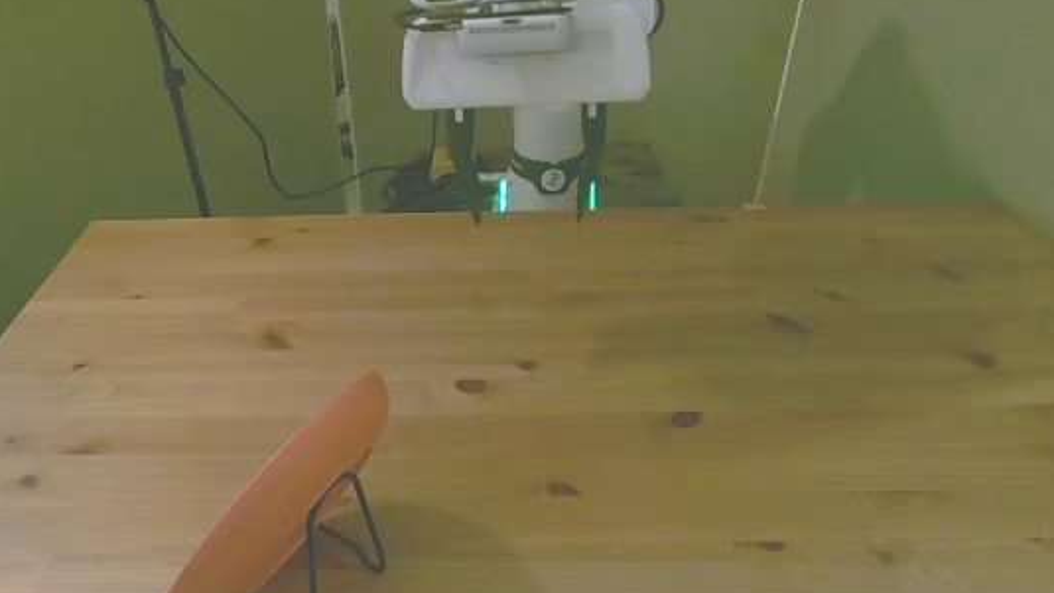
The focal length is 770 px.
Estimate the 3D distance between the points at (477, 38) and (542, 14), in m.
0.06
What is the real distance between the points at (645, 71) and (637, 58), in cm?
1.2
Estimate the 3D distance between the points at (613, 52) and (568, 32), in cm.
3.8
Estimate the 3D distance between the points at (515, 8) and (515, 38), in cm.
2.6
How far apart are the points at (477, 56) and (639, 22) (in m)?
0.13
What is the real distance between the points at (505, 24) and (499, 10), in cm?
1.2
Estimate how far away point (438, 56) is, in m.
0.62
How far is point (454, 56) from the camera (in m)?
0.62
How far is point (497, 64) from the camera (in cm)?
61.4
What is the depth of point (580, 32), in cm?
59.6
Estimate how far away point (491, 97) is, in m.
0.62
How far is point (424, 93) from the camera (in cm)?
63.4
